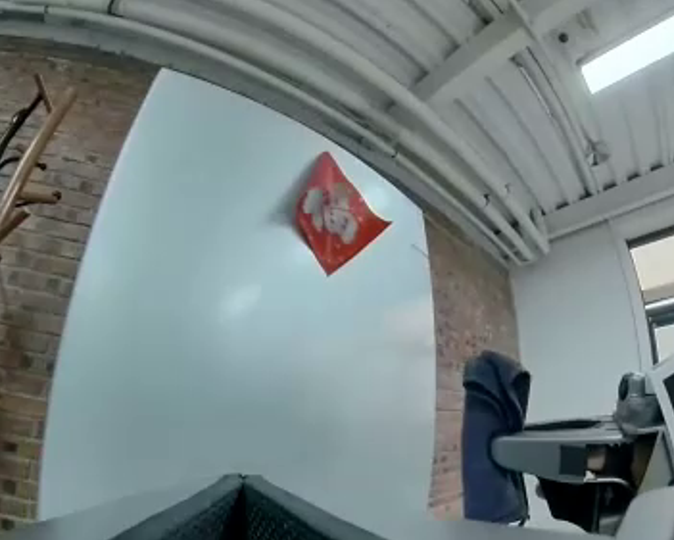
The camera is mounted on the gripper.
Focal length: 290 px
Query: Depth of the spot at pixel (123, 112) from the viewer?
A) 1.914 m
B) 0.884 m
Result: B
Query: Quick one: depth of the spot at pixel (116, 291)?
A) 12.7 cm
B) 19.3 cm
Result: B
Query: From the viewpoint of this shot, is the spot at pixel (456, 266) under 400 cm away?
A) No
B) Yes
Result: B
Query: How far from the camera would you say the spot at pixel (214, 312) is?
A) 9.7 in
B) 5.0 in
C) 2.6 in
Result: A
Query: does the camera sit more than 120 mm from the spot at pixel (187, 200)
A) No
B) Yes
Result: B
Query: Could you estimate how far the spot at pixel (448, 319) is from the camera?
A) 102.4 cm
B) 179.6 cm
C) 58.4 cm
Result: B
